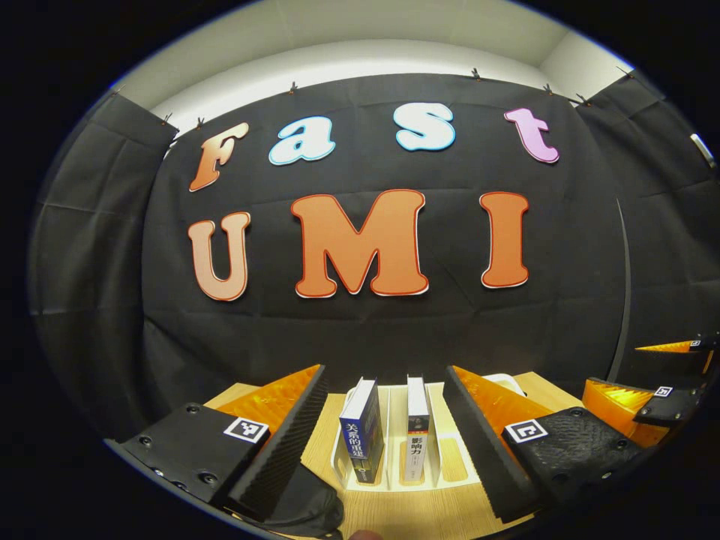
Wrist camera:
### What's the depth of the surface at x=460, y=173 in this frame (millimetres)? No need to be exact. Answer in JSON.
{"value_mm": 604}

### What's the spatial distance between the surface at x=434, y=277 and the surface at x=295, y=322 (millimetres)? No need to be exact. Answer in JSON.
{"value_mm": 448}

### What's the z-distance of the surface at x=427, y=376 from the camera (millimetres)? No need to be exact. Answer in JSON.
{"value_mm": 676}

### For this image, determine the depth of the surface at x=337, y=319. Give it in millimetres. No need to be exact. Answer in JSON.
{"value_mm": 694}

